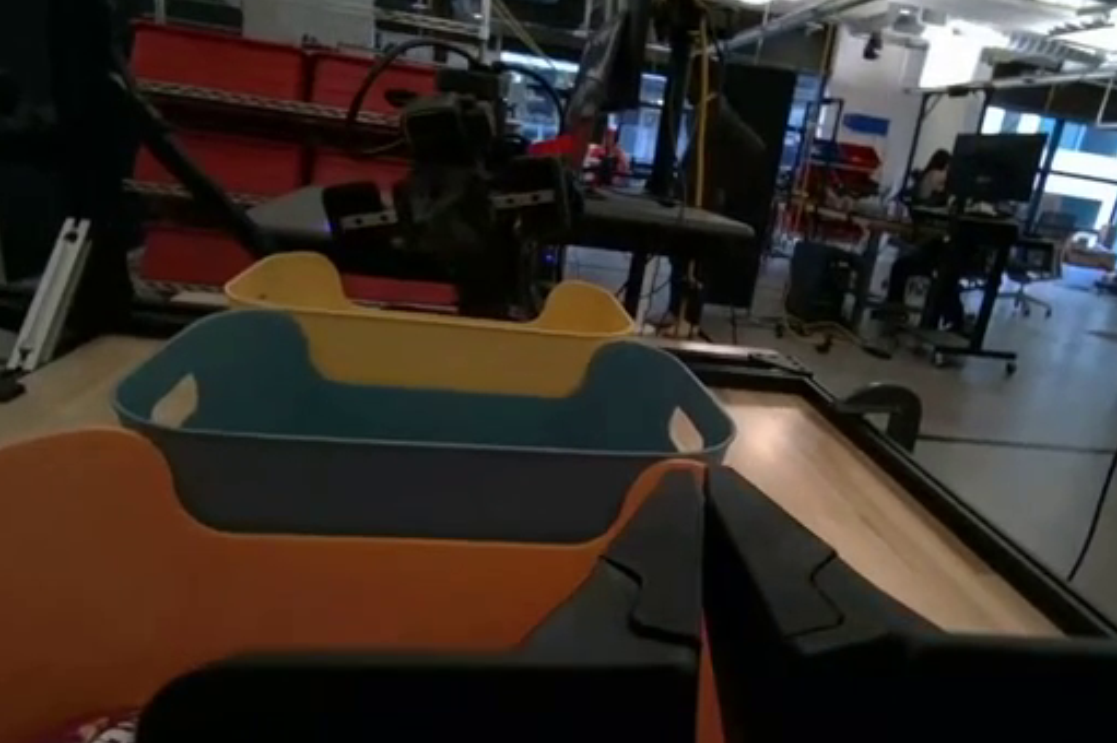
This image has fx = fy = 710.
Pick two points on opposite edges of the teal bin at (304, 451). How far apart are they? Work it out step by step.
Actual span ≈ 26.1 cm
Edges: (118, 416), (730, 437)
Span in pixels = √((730 - 118)² + (437 - 416)²) = 612 px
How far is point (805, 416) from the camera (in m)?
0.748
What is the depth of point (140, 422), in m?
0.260
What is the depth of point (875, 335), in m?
4.800
